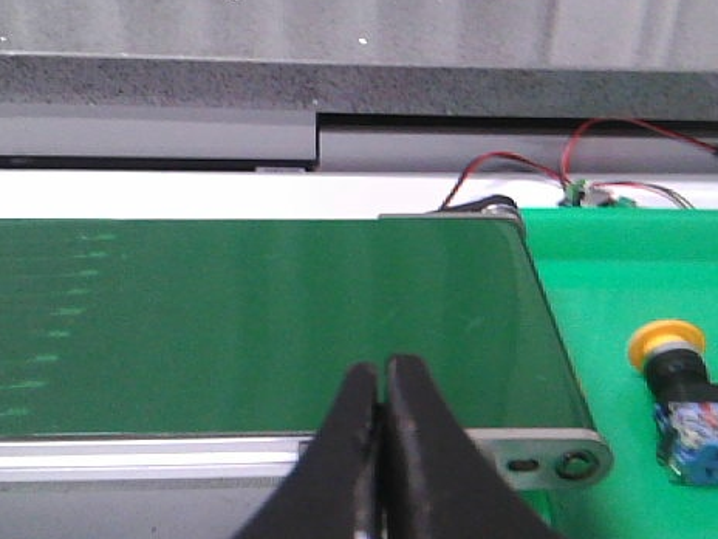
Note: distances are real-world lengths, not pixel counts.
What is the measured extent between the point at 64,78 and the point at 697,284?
441mm

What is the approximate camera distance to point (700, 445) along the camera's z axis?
0.331m

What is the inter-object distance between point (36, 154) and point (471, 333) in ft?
1.301

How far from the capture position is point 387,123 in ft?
1.887

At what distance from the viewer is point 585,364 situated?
1.351ft

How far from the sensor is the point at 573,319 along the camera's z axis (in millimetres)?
441

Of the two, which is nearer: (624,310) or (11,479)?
(11,479)

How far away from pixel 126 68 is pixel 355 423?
48.7 cm

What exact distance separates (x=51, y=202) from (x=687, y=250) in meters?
0.431

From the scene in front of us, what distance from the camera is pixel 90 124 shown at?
56.2 centimetres

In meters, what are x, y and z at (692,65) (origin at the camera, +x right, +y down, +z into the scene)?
(0.240, -0.146, 0.536)

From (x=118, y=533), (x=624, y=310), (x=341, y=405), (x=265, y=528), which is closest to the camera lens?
(x=265, y=528)

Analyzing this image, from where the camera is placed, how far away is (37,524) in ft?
1.002

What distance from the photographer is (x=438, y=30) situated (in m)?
0.592

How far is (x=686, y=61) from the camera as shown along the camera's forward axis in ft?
1.787

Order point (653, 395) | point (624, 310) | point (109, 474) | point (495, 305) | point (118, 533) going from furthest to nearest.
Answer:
point (624, 310) → point (653, 395) → point (495, 305) → point (118, 533) → point (109, 474)

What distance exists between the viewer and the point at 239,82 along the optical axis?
531 mm

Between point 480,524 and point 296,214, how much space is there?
46.6 centimetres

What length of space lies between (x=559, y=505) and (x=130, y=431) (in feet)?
0.584

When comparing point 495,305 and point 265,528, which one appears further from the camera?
point 495,305

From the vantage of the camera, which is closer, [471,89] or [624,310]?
[624,310]

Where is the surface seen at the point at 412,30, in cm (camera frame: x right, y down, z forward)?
(4.2, -18.9, 59.1)

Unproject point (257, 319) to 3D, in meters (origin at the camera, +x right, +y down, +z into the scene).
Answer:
(-0.044, 0.022, 0.334)
